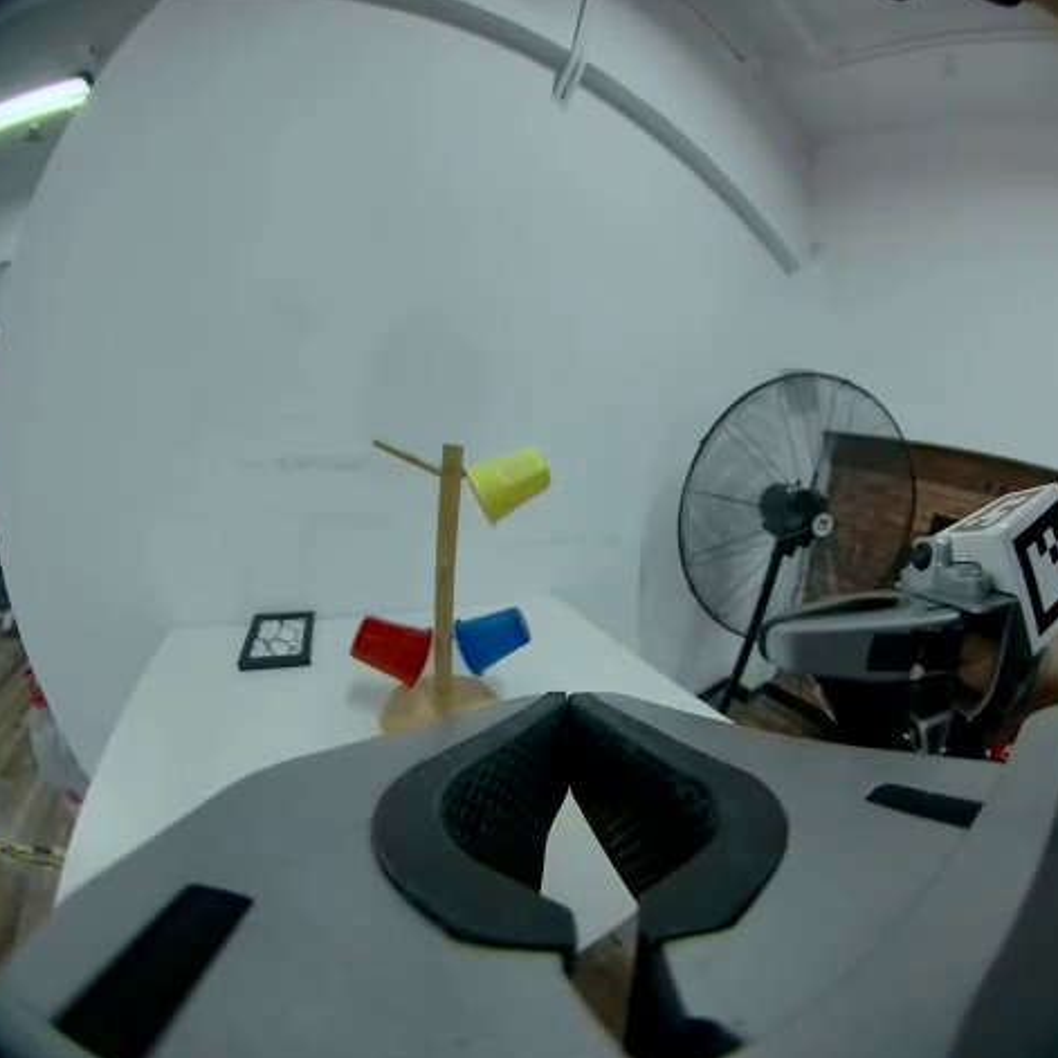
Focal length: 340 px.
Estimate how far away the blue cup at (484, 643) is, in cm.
39.2
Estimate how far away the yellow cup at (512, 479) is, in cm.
34.9
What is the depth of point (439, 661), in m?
0.374
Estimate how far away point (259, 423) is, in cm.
43.3
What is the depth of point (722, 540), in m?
0.908
